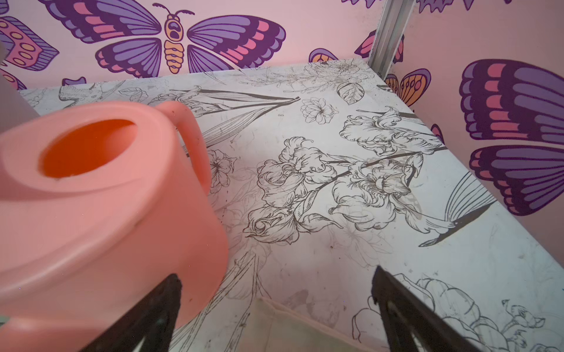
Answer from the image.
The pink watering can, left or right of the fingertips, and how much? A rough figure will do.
left: 56 mm
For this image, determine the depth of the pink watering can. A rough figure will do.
approx. 68 mm
